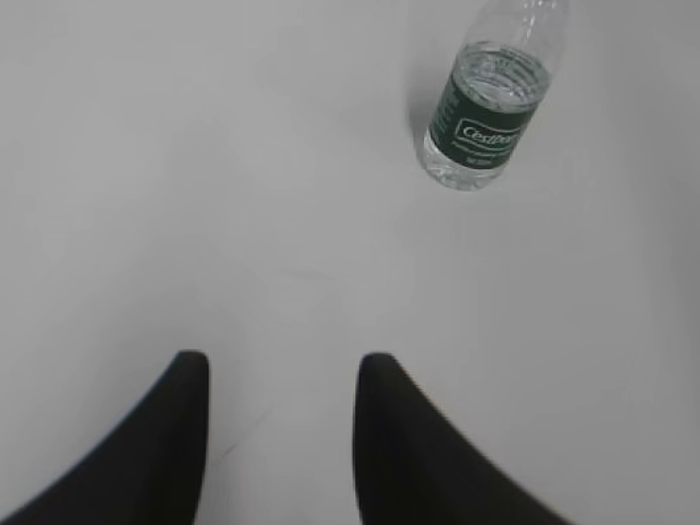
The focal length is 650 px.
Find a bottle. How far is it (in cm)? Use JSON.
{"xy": [507, 60], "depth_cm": 38.3}
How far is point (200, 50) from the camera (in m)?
0.54
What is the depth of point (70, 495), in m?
0.07
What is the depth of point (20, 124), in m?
0.47
